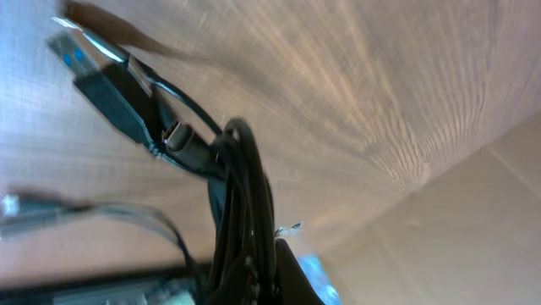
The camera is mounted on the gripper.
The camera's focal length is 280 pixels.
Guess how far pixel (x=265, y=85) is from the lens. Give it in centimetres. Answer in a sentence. The range from the camera to pixel (x=265, y=85) is 19.9 cm.
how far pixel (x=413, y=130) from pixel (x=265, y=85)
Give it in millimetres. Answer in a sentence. The 3D distance between pixel (x=413, y=130) and pixel (x=265, y=85) comes to 299 mm.
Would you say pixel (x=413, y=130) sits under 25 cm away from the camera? no
